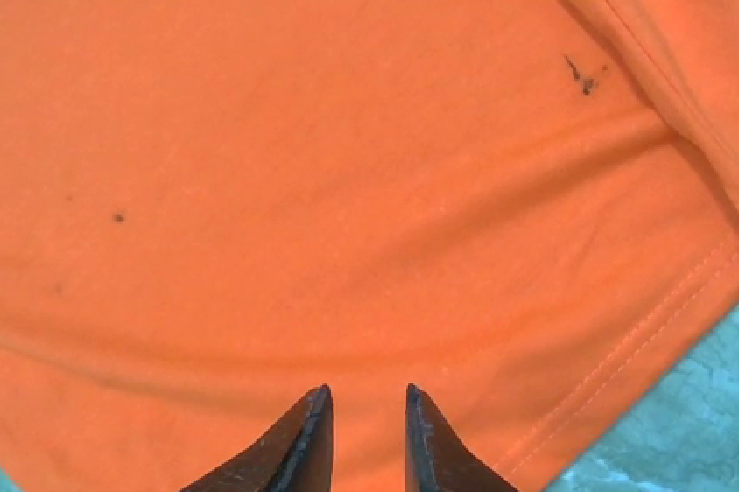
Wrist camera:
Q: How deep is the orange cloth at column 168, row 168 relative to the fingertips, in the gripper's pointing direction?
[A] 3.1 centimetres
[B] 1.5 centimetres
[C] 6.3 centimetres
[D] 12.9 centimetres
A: [D] 12.9 centimetres
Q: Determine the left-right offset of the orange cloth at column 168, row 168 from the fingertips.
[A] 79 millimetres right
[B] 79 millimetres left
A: [B] 79 millimetres left
